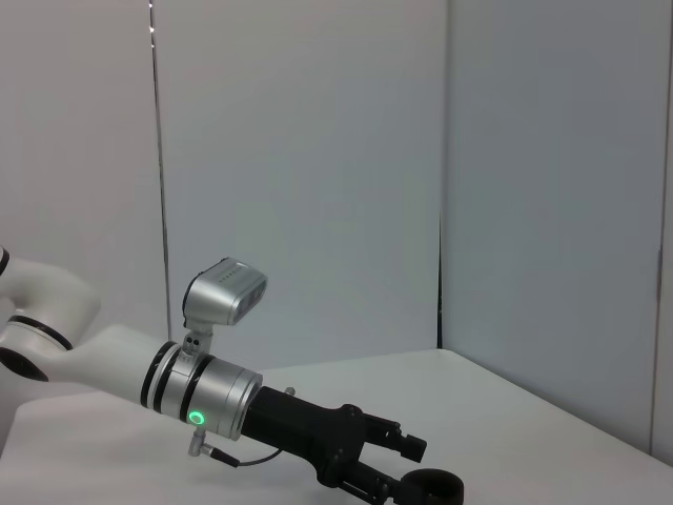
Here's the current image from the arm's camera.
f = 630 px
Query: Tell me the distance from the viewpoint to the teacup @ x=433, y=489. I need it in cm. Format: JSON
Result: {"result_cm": 51.3}
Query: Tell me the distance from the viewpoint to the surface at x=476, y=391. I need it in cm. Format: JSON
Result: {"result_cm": 80.2}
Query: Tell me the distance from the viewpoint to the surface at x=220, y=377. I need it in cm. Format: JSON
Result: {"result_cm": 49.6}
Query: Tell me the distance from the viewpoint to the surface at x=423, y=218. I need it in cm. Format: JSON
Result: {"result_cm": 94.4}
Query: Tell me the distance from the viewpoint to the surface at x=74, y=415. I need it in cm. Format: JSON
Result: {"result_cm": 72.6}
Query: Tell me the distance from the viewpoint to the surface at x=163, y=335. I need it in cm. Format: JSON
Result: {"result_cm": 82.8}
